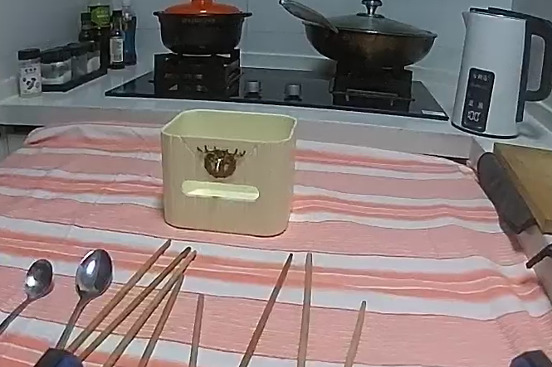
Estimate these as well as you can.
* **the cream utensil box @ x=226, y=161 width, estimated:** 160 mm
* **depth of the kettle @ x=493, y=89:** 876 mm
